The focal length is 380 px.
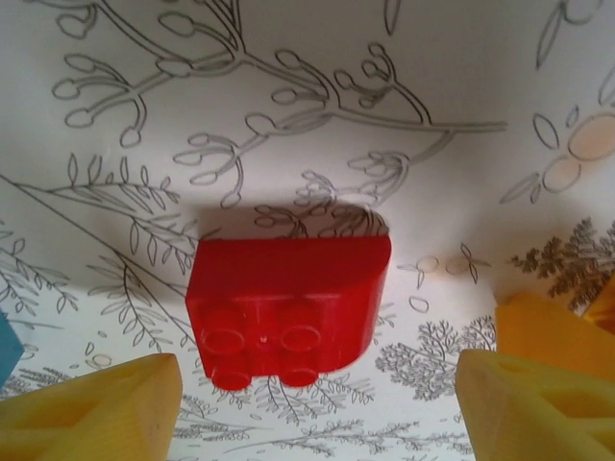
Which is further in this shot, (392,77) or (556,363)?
(556,363)

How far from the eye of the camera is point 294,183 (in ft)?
0.27

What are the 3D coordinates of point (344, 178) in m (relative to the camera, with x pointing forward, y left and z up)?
(0.084, -0.008, 0.012)

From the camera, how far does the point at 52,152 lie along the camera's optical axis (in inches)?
2.94

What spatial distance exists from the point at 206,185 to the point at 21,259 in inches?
2.03

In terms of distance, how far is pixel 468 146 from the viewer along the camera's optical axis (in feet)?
0.27

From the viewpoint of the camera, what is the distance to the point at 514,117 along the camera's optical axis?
0.08 m

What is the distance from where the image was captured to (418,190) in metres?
0.09

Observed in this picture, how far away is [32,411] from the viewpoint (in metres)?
0.07

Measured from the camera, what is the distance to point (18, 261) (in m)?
0.09

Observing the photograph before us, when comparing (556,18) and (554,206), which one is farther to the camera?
(554,206)

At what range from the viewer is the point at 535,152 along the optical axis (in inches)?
3.27

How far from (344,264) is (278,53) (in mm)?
46

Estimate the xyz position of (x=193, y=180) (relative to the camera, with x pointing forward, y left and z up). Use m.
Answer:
(0.081, 0.025, 0.011)

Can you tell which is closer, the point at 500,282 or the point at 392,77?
the point at 392,77

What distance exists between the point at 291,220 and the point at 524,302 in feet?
0.24

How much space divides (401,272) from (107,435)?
0.08 m
